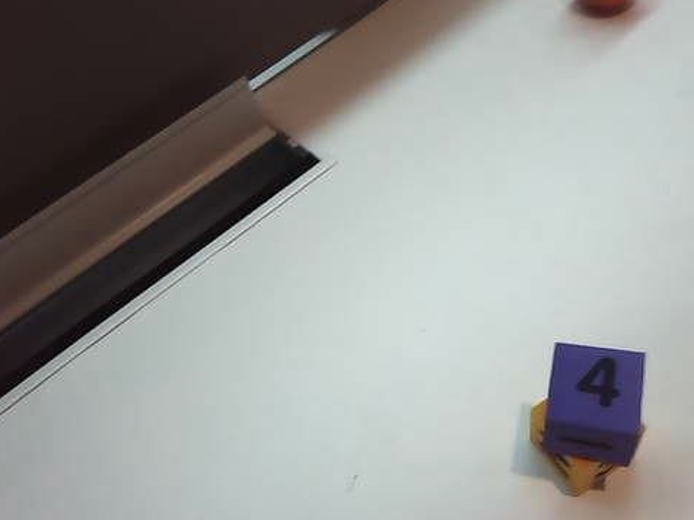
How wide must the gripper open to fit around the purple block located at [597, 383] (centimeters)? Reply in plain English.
Roughly 4.8 centimetres.
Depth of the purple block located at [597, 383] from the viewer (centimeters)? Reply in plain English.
Approximately 37.2 centimetres.
